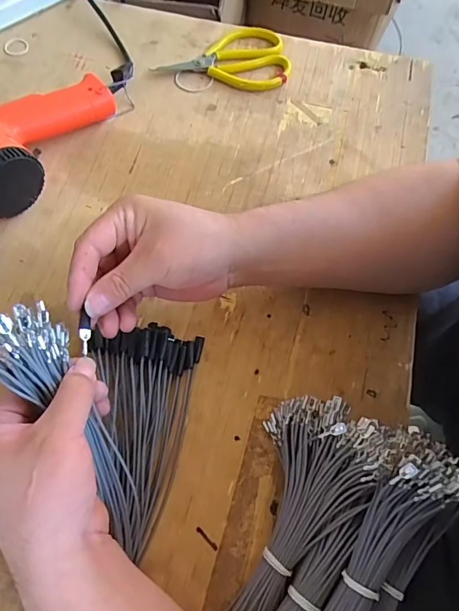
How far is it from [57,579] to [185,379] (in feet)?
0.609

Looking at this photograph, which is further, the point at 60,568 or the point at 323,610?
the point at 323,610

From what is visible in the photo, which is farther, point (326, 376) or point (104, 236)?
point (326, 376)

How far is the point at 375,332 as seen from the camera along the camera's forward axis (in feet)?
1.372

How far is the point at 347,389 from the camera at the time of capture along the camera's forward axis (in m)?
0.396

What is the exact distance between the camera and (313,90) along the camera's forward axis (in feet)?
1.726

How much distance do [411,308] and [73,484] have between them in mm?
338

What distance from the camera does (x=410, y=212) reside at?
1.207ft

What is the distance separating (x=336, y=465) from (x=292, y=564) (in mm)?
76

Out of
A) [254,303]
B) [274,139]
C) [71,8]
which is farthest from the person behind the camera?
[71,8]

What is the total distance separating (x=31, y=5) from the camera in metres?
0.528

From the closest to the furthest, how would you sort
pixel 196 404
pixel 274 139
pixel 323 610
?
pixel 323 610 → pixel 196 404 → pixel 274 139

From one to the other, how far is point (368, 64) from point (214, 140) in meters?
0.236

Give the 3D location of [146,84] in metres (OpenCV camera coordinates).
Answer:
(-0.098, -0.261, 0.507)

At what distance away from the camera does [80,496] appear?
0.242 metres

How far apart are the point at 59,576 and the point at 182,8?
107.0 cm

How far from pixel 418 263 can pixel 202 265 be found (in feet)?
0.663

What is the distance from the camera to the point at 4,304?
0.401 metres

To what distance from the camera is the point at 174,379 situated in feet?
1.234

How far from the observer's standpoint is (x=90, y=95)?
450 millimetres

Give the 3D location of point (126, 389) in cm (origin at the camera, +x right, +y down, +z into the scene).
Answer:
(-8.9, 7.2, 36.7)

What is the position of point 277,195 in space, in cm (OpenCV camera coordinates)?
(5.1, -11.8, 46.8)

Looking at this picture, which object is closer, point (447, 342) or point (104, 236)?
point (104, 236)
